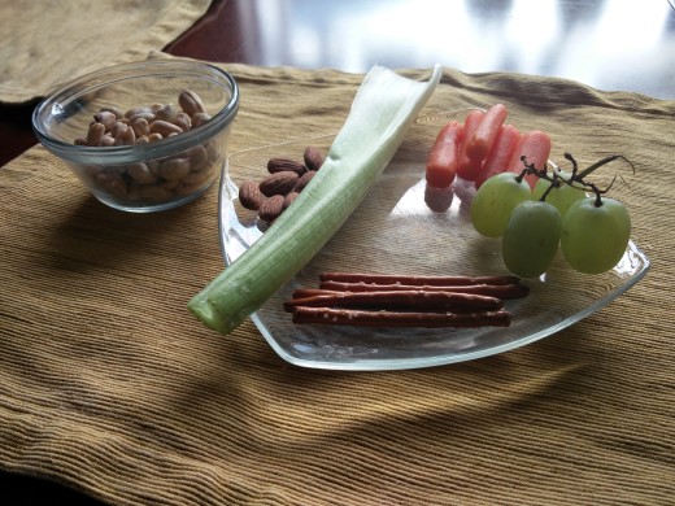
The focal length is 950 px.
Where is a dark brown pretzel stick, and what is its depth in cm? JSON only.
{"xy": [399, 300], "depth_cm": 33.8}
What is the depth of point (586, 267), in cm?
34.7
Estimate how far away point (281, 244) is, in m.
0.351
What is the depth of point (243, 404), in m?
0.321
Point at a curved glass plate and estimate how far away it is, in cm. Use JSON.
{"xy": [414, 253], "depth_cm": 37.3}
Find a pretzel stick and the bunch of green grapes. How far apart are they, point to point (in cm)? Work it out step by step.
Pretzel stick: at (399, 317), depth ≈ 33.4 cm
Bunch of green grapes: at (552, 221), depth ≈ 34.2 cm
Gap in the image plane ≈ 6.5 cm
Depth gap = 34.2 − 33.4 = 0.8 cm
Straight-line distance = √(gap in the image plane² + depth gap²) = √(6.5² + 0.8²) = 6.5 cm
